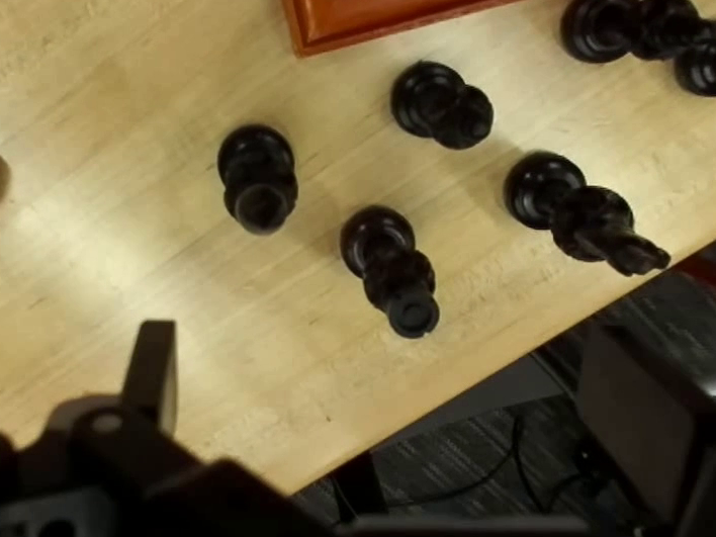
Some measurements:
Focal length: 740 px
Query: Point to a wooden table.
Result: [81, 249]
